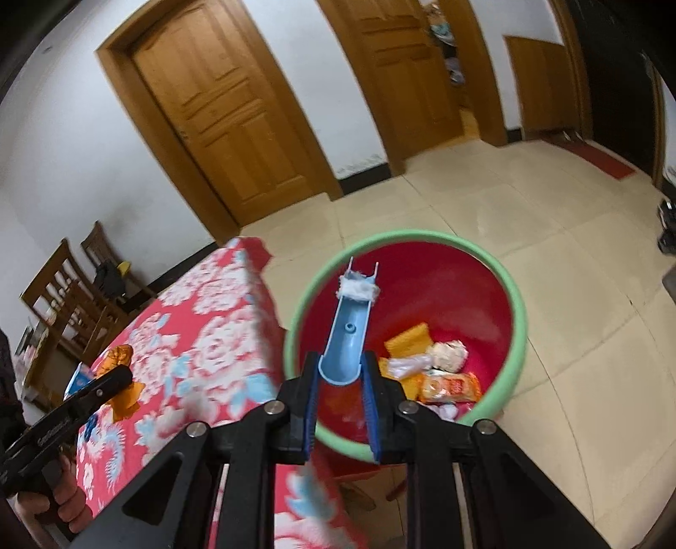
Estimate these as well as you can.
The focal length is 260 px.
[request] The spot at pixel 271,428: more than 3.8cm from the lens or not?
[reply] Yes
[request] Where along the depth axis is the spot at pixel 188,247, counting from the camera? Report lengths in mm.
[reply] Approximately 1764mm.
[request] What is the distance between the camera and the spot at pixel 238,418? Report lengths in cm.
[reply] 19.5cm, roughly.
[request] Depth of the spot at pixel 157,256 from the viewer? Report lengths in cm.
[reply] 175.3cm, roughly.
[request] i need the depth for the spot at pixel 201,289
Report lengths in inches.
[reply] The depth is 15.1in.
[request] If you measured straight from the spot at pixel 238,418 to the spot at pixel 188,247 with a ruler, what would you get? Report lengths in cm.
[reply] Straight line: 196.6cm.
